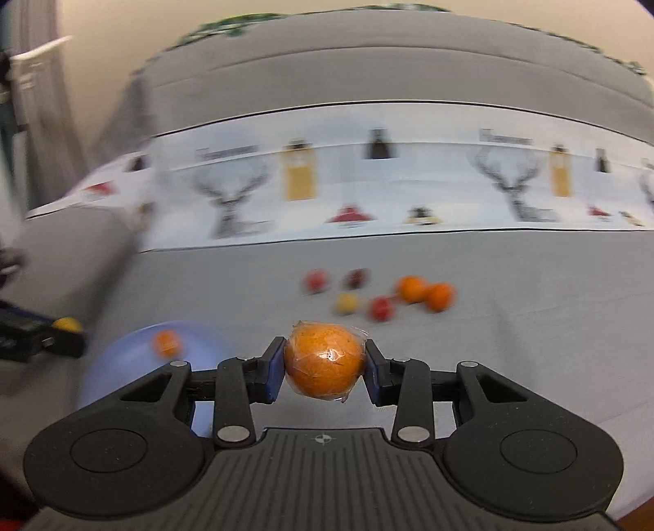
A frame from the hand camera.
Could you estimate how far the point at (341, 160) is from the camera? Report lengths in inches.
~23.4 inches.

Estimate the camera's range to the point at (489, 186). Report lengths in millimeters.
~572 millimeters.

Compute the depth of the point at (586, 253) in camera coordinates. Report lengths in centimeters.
~43.0 centimeters.

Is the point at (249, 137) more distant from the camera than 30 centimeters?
Yep.

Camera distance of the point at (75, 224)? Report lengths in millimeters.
~402 millimeters.

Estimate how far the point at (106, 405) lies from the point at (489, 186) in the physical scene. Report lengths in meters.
~0.692 meters.

